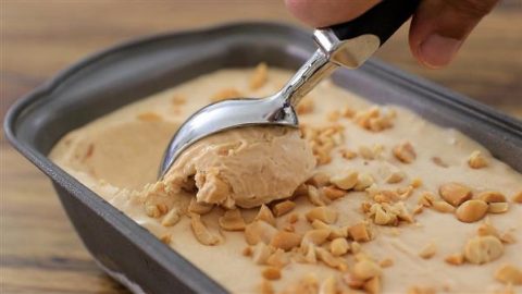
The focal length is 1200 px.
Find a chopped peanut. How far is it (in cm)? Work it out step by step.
Location: (483, 249)
Edges: (464, 253), (502, 246)
Size in the image = √((502 − 464)² + (253 − 246)²) = 39 px
True size ≈ 1.2 cm
Distance from the camera = focal length × true size ÷ size in the image = 1200 × 1.2 ÷ 39 = 36.9 cm
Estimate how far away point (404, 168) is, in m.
0.421
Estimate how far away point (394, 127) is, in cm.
44.6
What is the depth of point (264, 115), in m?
0.400
